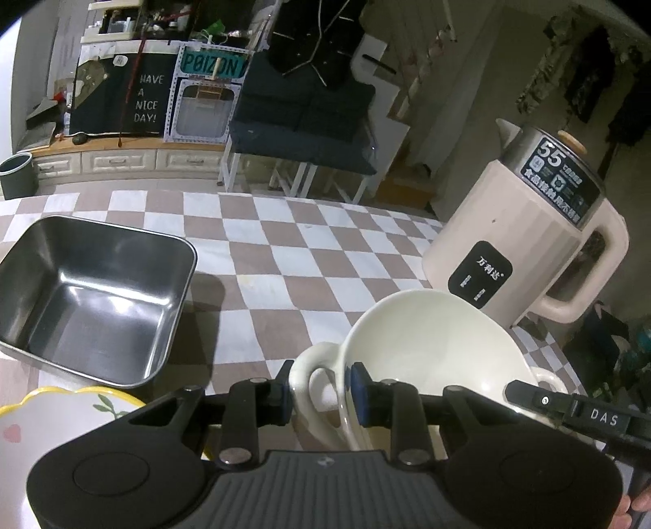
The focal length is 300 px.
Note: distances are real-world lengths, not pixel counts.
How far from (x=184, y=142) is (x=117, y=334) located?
1.67 metres

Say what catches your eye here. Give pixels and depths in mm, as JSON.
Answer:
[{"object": "steel rectangular pan", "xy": [94, 301], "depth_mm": 164}, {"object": "cream two-handled bowl", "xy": [431, 346], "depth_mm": 208}, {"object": "beige electric kettle", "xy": [529, 244], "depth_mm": 231}, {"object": "checkered tablecloth", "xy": [285, 244], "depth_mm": 277}]

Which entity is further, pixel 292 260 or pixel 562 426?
pixel 292 260

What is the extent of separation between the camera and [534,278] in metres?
0.25

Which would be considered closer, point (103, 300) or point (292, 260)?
point (103, 300)

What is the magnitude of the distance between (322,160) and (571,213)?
1383 millimetres

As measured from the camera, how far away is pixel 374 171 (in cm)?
157.2

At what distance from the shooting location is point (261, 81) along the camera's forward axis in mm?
1239

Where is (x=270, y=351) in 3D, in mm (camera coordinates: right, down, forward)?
(-36, 36, 196)

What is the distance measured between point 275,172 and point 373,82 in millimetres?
819

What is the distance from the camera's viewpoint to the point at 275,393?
0.10 meters

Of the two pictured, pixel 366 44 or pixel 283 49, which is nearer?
pixel 283 49

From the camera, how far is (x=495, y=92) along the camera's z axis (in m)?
1.77

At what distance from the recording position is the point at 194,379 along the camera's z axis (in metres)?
0.16

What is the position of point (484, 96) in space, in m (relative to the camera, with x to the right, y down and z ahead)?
(1.335, -1.672, 1.867)

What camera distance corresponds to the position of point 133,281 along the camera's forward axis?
17.8cm

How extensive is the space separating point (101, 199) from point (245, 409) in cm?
27.3

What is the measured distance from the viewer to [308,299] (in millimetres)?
240
